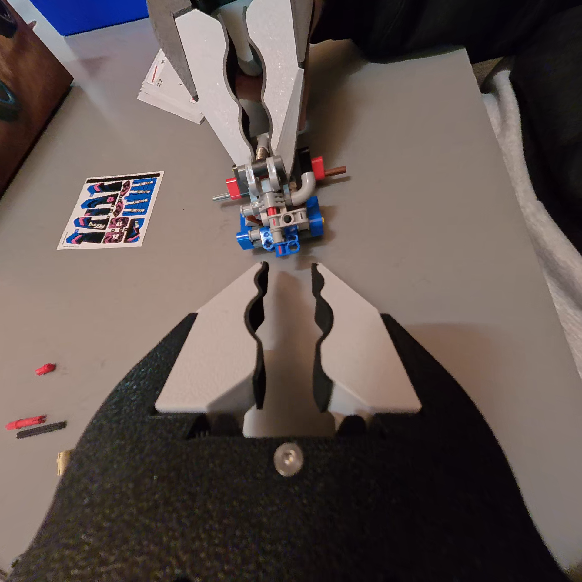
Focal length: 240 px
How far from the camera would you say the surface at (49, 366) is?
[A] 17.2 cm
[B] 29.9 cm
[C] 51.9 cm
[A] 17.2 cm
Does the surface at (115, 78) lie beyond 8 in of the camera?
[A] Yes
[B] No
[A] Yes
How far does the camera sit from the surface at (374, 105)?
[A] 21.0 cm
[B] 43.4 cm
[A] 21.0 cm
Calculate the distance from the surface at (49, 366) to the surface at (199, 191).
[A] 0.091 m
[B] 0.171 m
[B] 0.171 m
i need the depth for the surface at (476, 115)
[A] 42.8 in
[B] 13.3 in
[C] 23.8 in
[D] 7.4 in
[D] 7.4 in
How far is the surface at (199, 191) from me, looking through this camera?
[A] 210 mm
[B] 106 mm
[A] 210 mm
